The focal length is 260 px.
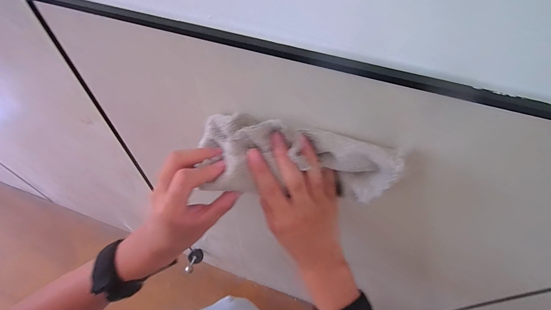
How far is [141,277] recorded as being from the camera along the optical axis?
11.17 inches

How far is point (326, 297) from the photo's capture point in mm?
274

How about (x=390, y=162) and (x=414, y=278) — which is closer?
(x=390, y=162)

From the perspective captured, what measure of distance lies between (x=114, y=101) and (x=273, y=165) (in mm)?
297

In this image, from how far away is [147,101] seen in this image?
0.43 meters

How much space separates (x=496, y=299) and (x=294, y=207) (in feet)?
1.22

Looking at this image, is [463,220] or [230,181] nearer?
[230,181]

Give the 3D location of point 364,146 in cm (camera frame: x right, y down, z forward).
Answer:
(7.5, -0.7, 21.6)

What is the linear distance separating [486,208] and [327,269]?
11.52 inches

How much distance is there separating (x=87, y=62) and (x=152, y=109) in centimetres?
12.7

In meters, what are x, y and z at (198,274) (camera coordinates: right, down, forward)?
(-0.251, 0.387, 0.832)

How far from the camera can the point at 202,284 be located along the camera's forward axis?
81.7 cm

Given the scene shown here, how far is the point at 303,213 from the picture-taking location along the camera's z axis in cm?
25.3

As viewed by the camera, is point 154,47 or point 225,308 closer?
point 154,47

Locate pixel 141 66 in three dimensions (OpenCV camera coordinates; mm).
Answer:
(-204, -135, 392)

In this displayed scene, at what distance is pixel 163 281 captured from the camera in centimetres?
80.1

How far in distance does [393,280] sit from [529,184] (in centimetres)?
31.4

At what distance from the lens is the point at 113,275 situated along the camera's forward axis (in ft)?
0.89

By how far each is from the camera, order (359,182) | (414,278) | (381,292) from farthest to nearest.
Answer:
1. (381,292)
2. (414,278)
3. (359,182)

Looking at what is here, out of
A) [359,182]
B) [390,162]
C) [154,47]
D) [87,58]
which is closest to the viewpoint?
[390,162]

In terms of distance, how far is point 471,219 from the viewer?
0.41 metres

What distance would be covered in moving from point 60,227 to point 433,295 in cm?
126.7

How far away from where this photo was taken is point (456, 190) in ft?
1.43
